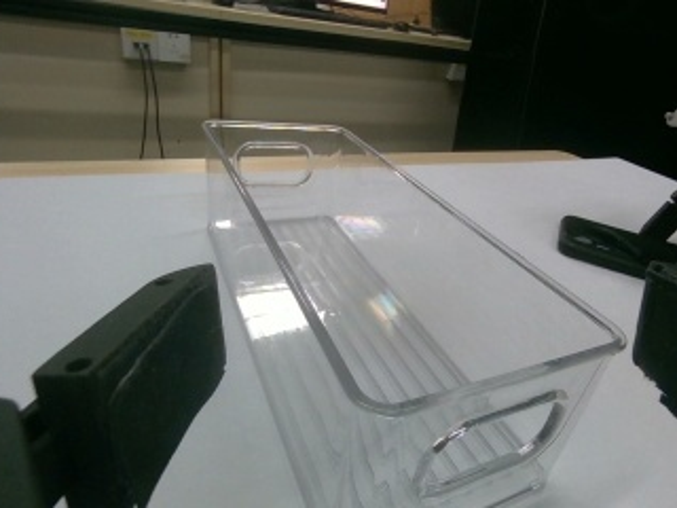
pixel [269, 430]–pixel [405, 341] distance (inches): 3.4
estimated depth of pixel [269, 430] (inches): 7.7
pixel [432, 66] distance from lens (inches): 71.1
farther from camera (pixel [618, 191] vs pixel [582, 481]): pixel [618, 191]
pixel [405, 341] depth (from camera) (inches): 9.7
